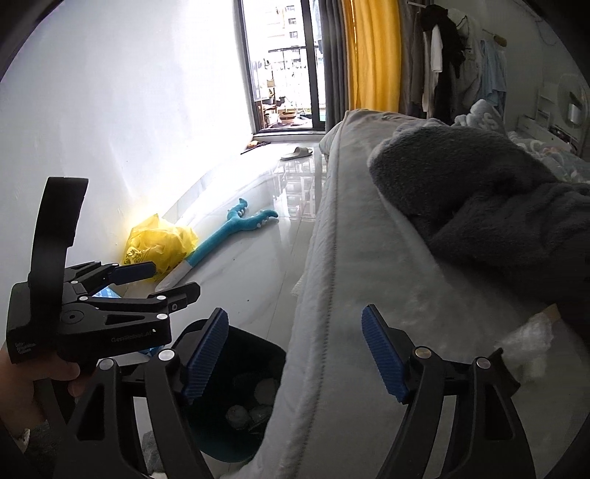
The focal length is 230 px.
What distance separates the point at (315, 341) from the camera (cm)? It's roughly 19.3 cm from the lens.
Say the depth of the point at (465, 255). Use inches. The point at (465, 255) sits about 7.5 in away.
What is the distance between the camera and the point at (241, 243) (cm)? It's roughly 97.1 cm from the lens.
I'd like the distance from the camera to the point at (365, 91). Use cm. I'd say 138.7 cm.
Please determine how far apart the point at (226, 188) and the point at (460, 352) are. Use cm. Looks like 143.6 cm.
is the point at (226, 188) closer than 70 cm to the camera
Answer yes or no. No
